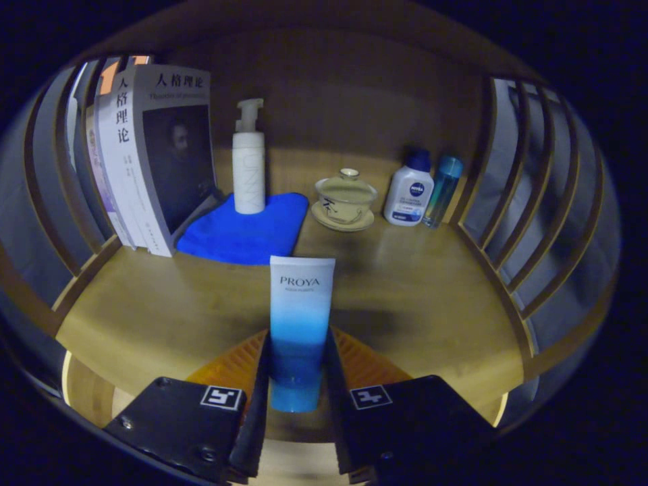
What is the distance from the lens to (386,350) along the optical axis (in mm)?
173

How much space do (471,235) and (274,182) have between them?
1.131 ft

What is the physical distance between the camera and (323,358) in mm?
122

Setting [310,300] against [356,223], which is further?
[356,223]

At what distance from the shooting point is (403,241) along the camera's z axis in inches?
12.27

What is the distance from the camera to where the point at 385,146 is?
279 millimetres

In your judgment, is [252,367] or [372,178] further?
[372,178]

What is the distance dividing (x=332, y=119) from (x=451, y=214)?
0.908 feet

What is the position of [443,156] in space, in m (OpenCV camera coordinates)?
(0.186, -0.152, 0.278)

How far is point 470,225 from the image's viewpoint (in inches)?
12.69

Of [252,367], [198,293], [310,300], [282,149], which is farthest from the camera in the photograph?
[282,149]

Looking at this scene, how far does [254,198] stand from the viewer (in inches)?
11.62

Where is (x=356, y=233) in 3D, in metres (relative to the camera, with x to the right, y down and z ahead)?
(0.046, -0.016, 0.314)

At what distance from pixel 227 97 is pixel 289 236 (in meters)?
0.252

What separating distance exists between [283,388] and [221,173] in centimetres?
34.8

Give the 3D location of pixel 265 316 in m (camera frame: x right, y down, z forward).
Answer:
(-0.053, 0.079, 0.190)

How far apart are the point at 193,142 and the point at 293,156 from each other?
0.484ft

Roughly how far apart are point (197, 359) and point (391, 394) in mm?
163

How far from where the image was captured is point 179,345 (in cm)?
14.7

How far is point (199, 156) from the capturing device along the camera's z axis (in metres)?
0.265

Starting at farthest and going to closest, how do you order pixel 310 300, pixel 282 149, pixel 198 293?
pixel 282 149
pixel 198 293
pixel 310 300

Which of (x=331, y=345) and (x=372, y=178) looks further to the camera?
(x=372, y=178)

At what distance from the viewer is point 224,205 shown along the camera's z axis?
1.040ft
